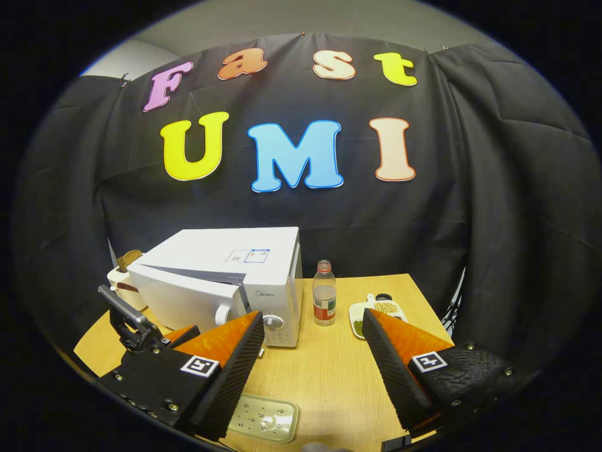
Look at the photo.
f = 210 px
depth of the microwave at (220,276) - 36.1cm.
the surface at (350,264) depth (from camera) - 78.9cm.
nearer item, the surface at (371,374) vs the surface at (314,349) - The surface at (371,374).
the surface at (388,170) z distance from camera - 68.9cm.
